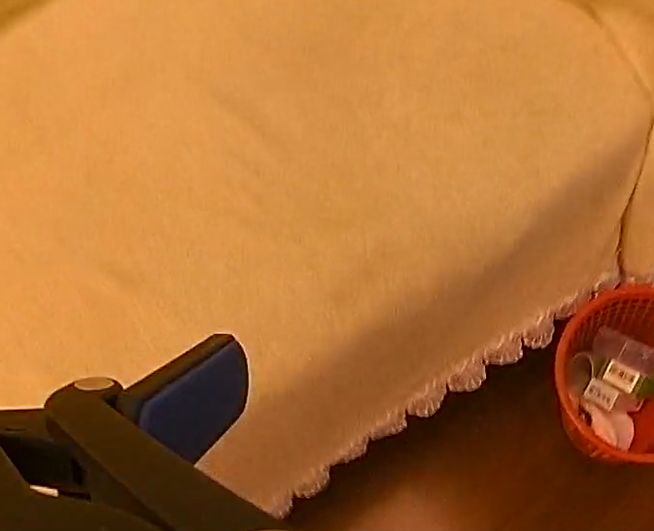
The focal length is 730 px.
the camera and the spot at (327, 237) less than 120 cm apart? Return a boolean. True
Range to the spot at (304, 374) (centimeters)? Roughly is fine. 56 cm
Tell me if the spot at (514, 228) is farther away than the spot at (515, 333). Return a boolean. False
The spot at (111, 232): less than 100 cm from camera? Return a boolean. True
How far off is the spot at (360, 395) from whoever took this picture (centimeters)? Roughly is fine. 65 cm
